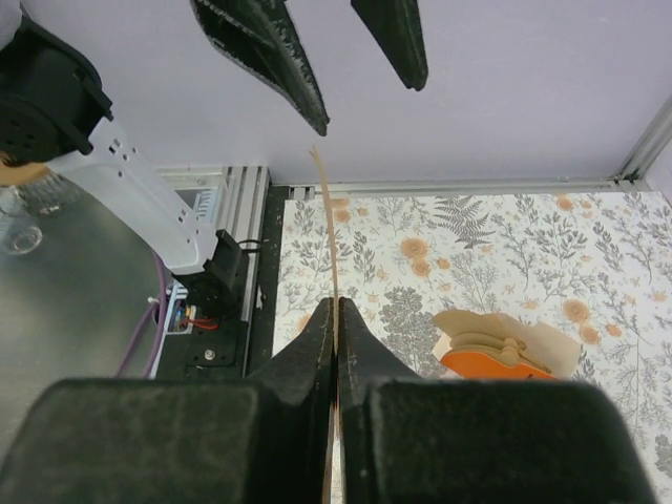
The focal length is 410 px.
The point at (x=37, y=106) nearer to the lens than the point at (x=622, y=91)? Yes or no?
Yes
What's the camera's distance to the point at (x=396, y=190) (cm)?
81.2 cm
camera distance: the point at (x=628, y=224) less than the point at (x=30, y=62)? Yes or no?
No
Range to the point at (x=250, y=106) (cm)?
70.8 cm
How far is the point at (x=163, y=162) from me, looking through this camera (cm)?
81.0 cm
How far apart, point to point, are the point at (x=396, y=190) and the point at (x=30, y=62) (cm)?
60.5 cm
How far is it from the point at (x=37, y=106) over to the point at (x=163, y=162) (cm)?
51.0 cm
